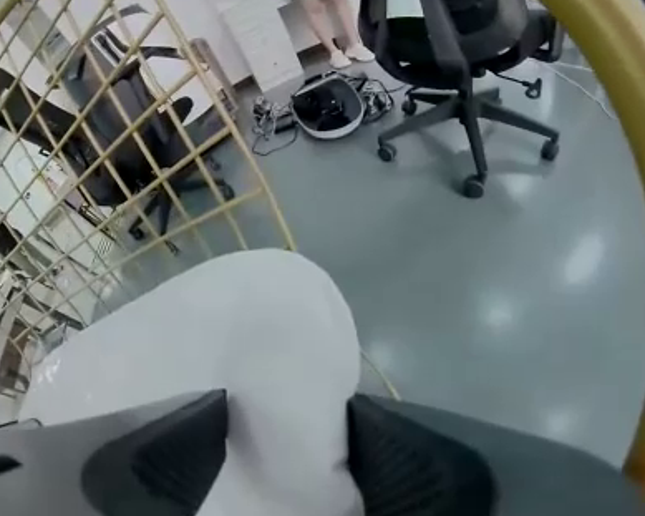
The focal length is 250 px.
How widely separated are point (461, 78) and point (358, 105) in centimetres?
66.3

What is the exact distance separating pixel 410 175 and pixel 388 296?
450 millimetres

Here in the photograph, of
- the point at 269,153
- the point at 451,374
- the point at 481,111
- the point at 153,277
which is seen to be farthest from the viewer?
the point at 269,153

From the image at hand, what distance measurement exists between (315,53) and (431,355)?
284.3 centimetres

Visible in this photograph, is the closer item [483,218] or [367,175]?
[483,218]

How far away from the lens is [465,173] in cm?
75.1

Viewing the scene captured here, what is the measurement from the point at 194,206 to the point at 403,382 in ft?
3.85

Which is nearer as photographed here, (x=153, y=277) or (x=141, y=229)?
(x=153, y=277)

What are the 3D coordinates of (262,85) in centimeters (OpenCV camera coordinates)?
(-46.1, -145.8, 184.8)

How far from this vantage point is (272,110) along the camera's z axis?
1.43 m

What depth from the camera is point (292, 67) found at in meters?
1.81

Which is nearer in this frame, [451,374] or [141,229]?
[451,374]

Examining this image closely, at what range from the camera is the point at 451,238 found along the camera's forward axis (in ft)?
2.10

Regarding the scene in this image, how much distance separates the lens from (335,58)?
1.69m

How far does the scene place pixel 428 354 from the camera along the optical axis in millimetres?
501

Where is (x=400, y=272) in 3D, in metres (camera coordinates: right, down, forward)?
(0.199, 0.037, 0.632)

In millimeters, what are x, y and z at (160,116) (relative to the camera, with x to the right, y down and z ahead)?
(-589, -544, 758)

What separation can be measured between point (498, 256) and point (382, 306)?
319 millimetres

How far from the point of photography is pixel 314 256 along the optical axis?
0.75 m

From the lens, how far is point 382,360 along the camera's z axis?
0.52 metres

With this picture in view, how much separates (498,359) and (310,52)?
293.9cm

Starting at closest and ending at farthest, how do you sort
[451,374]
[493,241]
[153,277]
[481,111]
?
[451,374], [493,241], [481,111], [153,277]

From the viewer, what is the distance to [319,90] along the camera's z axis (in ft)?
3.76
